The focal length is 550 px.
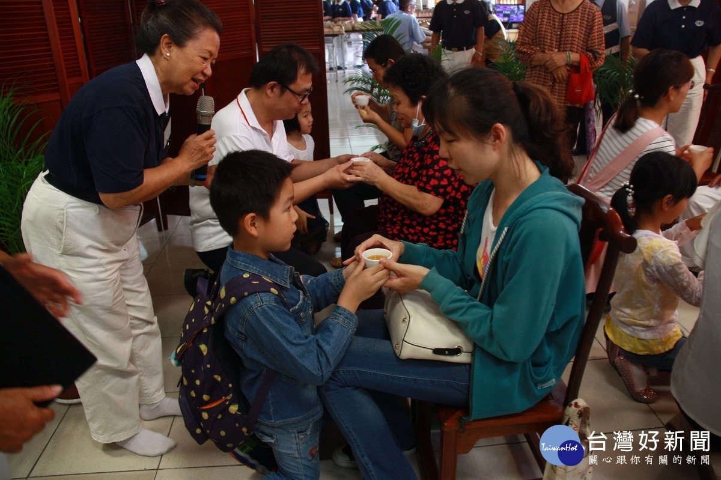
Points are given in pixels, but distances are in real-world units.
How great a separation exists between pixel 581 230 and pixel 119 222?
4.86ft

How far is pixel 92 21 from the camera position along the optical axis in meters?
3.21

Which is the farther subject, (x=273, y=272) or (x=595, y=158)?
(x=595, y=158)

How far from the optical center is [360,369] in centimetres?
161

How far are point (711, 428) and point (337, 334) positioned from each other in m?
1.14

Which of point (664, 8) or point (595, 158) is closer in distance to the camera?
point (595, 158)

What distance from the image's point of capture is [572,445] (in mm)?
1470

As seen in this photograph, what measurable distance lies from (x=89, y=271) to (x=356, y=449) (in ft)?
3.46

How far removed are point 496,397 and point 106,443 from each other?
1521 millimetres

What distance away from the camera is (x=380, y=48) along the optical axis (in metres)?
3.25

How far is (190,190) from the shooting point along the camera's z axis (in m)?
2.47

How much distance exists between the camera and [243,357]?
1600 millimetres

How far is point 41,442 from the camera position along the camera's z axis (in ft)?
7.00

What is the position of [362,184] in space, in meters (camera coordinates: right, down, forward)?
(0.01, -0.33, 3.26)

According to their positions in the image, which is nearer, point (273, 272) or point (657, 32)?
point (273, 272)

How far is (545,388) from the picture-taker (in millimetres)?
1502

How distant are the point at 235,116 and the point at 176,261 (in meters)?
1.51

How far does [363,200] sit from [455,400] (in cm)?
203

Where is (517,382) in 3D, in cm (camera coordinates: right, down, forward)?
(42, 38, 146)

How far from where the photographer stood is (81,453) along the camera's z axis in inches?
81.9

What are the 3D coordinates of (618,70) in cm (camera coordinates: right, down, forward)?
(186, -122, 398)

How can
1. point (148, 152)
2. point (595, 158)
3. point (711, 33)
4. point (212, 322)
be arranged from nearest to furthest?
point (212, 322) → point (148, 152) → point (595, 158) → point (711, 33)

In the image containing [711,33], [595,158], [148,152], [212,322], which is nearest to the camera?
[212,322]
